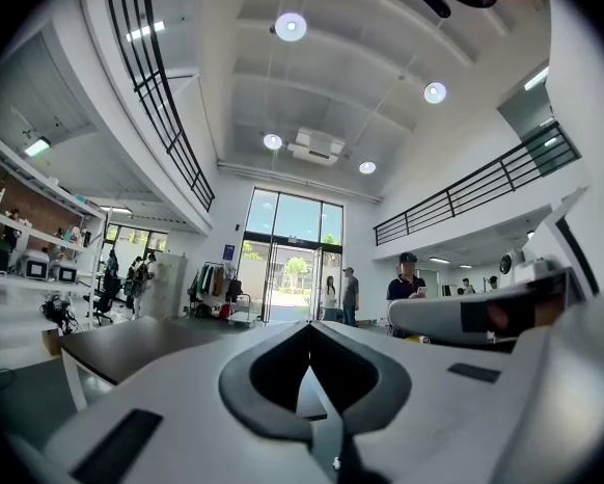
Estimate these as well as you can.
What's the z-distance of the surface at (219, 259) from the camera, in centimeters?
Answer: 414.9 centimeters
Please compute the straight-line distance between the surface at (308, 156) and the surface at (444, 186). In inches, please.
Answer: 152.9 inches
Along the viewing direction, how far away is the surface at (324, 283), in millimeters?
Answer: 4724 millimeters
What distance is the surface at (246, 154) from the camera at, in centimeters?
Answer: 502.2 centimeters
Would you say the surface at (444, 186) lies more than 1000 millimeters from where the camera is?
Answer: yep
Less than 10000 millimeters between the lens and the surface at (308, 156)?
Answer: yep
